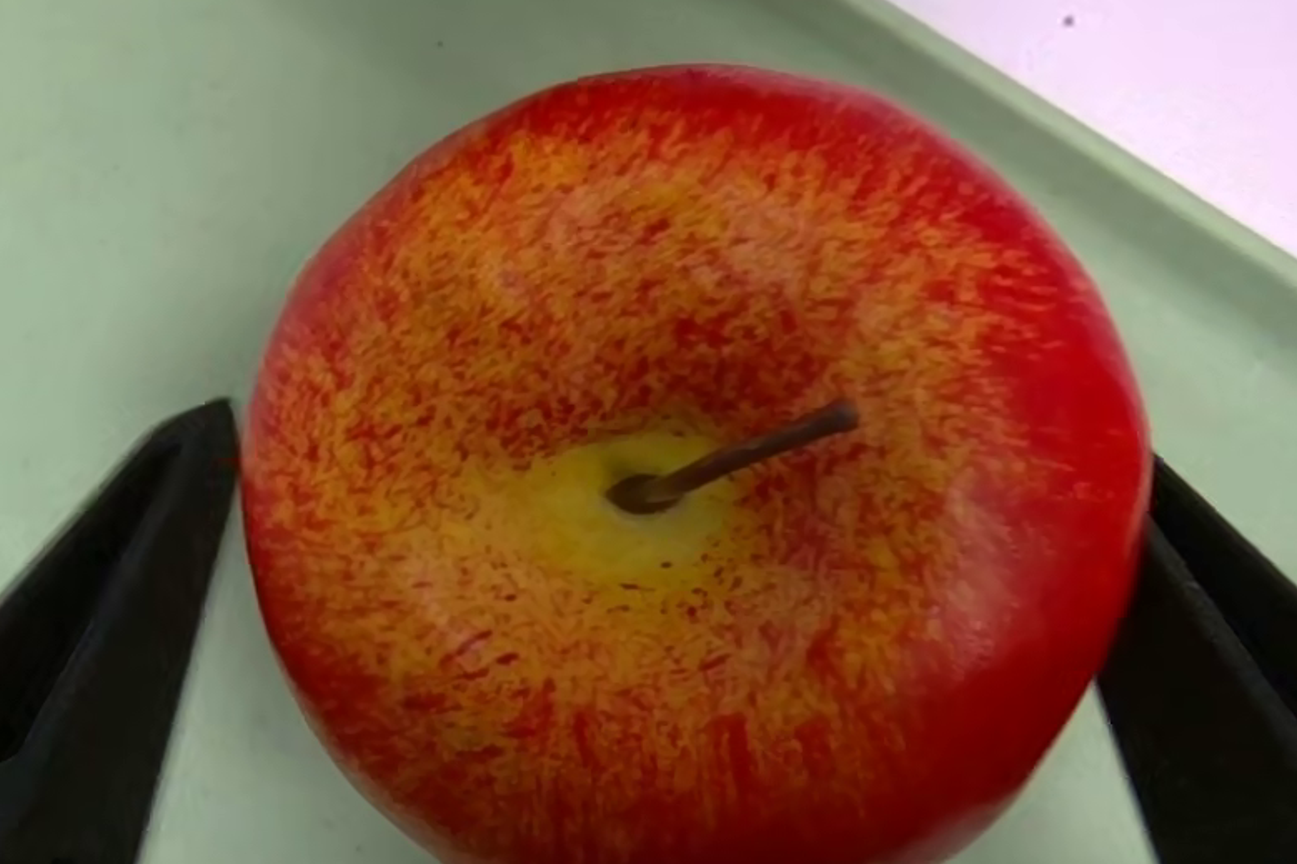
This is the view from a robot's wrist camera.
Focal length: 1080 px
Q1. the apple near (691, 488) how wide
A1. approx. 6.9 centimetres

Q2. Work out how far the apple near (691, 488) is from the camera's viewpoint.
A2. approx. 7.9 centimetres

